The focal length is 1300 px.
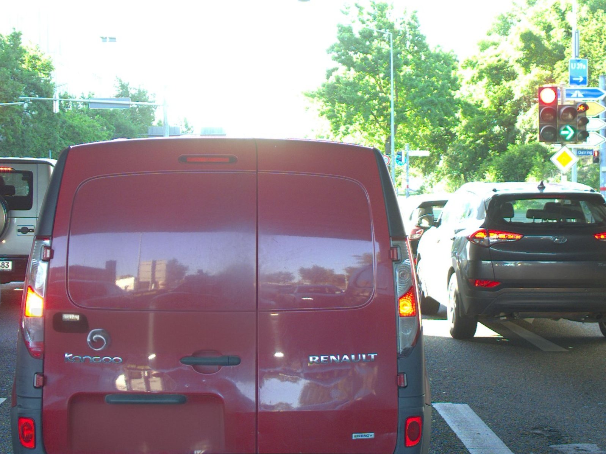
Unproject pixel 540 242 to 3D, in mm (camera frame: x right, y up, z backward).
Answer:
(2306, -152, -12651)

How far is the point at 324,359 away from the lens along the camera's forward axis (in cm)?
510

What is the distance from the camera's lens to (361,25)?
7495cm

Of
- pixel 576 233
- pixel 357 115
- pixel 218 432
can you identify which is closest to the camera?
pixel 218 432

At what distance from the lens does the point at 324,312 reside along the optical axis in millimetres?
5090

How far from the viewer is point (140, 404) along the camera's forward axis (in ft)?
16.8

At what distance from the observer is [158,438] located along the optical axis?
5090 mm

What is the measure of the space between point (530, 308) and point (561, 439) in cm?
440

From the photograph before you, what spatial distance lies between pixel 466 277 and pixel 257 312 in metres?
8.91

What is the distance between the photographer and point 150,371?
5.09 m

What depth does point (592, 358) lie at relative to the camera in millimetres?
12321

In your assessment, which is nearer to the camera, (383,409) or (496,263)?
(383,409)

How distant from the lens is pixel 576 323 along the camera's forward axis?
13111 mm

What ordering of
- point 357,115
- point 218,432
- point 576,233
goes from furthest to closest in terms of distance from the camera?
point 357,115 → point 576,233 → point 218,432

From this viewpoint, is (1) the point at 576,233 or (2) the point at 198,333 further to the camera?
(1) the point at 576,233

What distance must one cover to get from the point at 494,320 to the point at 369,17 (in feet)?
208

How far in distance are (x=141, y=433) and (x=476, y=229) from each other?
897 cm

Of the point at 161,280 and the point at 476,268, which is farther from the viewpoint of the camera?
the point at 476,268

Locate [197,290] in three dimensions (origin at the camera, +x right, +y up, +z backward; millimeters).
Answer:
(-412, -247, -5066)

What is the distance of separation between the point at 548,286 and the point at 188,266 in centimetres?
820

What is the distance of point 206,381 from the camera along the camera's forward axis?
16.7ft

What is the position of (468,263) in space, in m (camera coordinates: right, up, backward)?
(1.69, -0.37, -13.29)

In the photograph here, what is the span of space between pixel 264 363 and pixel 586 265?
26.8 feet
